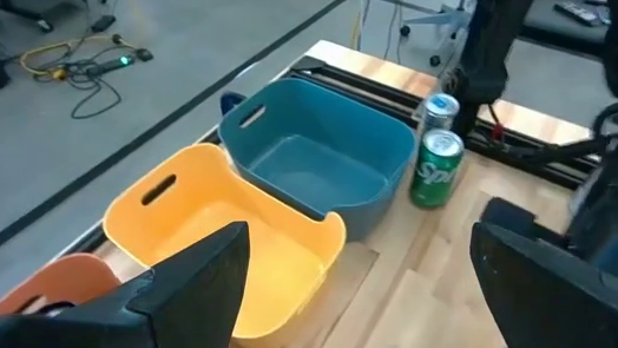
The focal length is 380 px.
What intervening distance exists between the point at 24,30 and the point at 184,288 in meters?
3.47

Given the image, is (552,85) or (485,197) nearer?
(485,197)

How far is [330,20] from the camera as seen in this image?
9.032 ft

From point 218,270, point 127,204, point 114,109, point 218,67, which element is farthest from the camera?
point 218,67

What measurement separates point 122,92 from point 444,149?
2.17 meters

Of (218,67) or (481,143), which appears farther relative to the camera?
(218,67)

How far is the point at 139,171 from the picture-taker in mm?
1818

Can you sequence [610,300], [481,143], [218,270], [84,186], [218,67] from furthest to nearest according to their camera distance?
1. [218,67]
2. [84,186]
3. [481,143]
4. [218,270]
5. [610,300]

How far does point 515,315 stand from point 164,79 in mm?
2487

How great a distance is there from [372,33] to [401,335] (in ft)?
8.02

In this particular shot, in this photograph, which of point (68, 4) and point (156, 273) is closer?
point (156, 273)

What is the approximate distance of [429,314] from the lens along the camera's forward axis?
0.50 meters

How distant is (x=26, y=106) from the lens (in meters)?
2.18

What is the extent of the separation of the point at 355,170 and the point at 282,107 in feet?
0.56

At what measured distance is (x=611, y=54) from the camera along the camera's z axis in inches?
11.45

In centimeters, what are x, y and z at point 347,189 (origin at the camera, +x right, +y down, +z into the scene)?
(6.5, 2.5, 63.4)

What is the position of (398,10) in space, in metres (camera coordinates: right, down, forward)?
(0.660, -1.212, 2.774)

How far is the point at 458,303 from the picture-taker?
50.3cm

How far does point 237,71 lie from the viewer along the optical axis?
92.50 inches

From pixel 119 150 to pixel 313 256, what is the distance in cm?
167.6

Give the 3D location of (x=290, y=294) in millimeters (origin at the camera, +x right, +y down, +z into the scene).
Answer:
(-24, 163, 520)

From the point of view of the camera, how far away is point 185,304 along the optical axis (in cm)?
6.9

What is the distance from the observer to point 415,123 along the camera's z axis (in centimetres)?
72.3
